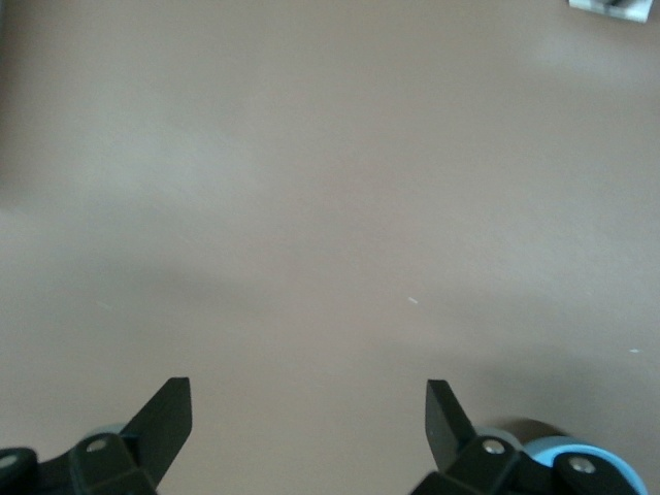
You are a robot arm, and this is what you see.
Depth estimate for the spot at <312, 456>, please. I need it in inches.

Maybe 17.3 in.

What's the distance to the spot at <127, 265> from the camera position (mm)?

Its depth is about 437 mm.

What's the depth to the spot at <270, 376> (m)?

Its depth is about 0.436 m.

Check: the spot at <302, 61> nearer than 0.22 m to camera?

no

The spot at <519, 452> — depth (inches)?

It's 4.1 in away.

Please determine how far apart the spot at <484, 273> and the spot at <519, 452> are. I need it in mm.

approx 336 mm

